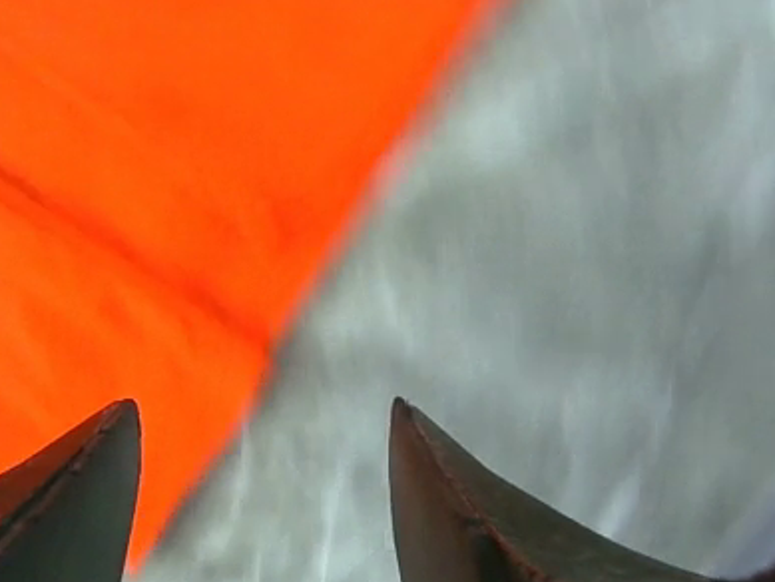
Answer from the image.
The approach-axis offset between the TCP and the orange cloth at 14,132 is 11.3 cm.
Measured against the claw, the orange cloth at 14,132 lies left.
